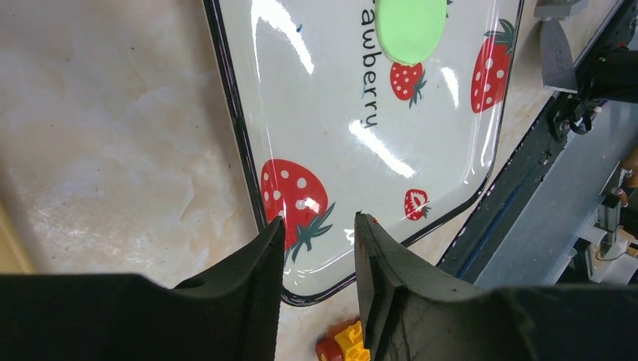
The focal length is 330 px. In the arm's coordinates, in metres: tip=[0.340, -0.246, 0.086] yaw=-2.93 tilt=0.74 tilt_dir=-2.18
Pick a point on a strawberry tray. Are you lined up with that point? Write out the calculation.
Strawberry tray: at (366, 131)
Going straight down, the gripper lands at: (267, 178)
Gap right in the picture ≈ 0.083 m
Gap up in the picture ≈ 0.017 m
Picture right, in the arm's axes = (cos(yaw), sin(yaw)) = (cos(-2.93), sin(-2.93)) = (-0.978, -0.210)
Picture up, in the arm's axes = (-sin(yaw), cos(yaw)) = (0.210, -0.978)
Move = gap right · picture right + gap up · picture up = 0.083 · (-0.978, -0.210) + 0.017 · (0.210, -0.978) = (-0.078, -0.034) m
Target = tip + move = (0.340, -0.246) + (-0.078, -0.034) = (0.262, -0.280) m
Length of the move = √((-0.078)² + (-0.034)²) = 0.085 m
Lined up (within 0.02 m)? 0.085 ≥ 0.02, so no
